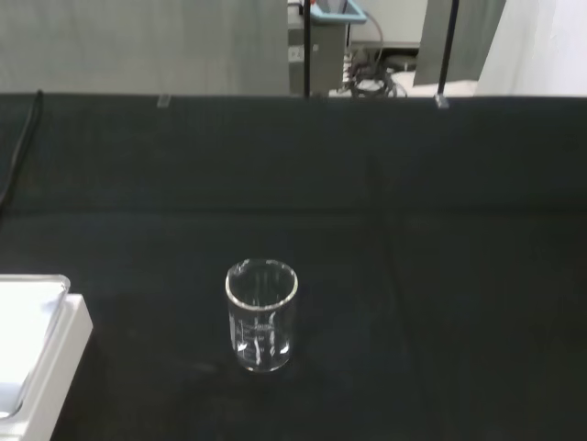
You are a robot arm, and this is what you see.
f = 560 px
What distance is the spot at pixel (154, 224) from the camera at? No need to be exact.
29 inches
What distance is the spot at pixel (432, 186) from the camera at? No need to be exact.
32 inches
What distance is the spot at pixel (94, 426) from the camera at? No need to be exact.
20 inches
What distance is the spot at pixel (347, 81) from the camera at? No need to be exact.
97 inches
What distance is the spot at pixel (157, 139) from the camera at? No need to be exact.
35 inches
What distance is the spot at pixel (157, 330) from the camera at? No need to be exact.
24 inches
